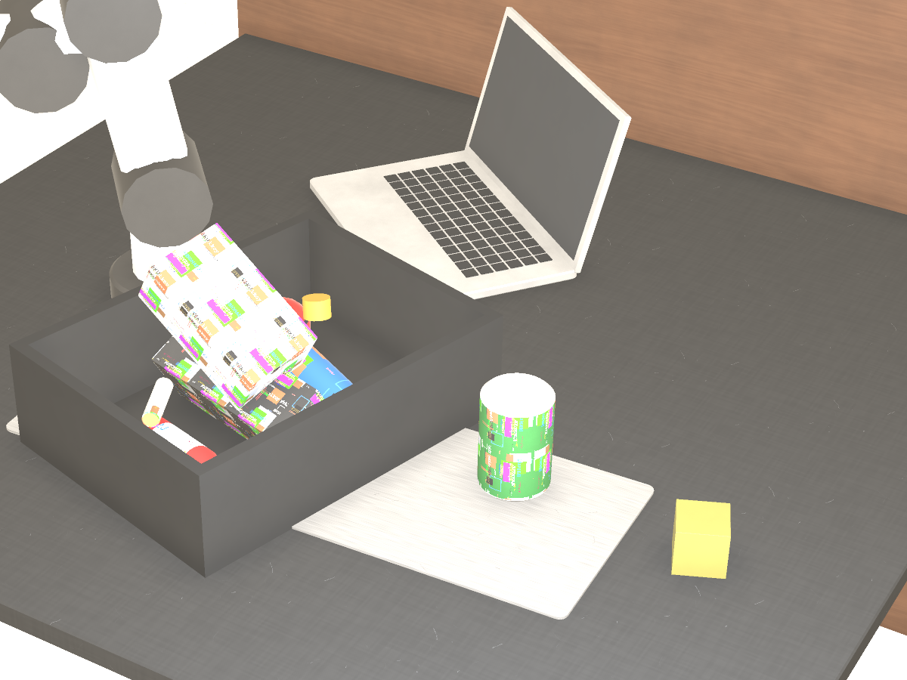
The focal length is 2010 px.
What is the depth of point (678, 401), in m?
2.160
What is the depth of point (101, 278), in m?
2.347
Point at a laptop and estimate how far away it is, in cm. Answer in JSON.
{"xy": [500, 180], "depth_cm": 252.2}
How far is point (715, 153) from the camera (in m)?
2.614
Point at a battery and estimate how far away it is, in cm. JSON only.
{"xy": [157, 402], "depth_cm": 202.9}
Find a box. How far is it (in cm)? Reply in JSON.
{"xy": [226, 315], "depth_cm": 198.3}
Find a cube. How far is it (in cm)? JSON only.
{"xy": [701, 539], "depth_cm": 189.1}
